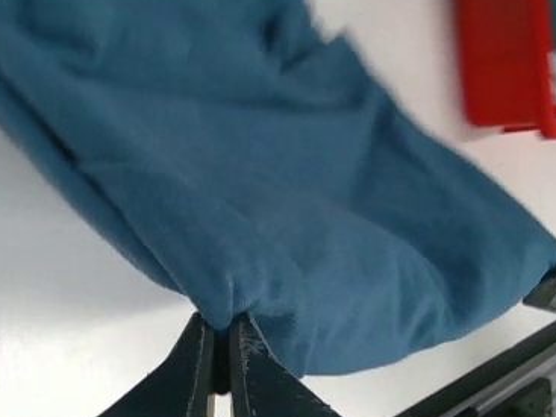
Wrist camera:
- distance from camera to the spot at pixel (17, 194): 27 centimeters
- depth to the spot at pixel (320, 181): 35 centimeters
- shallower of the spot at pixel (479, 147) and the spot at pixel (220, 97): the spot at pixel (220, 97)
- depth reading for the spot at pixel (124, 8): 29 centimeters
- range to the spot at pixel (474, 35): 51 centimeters
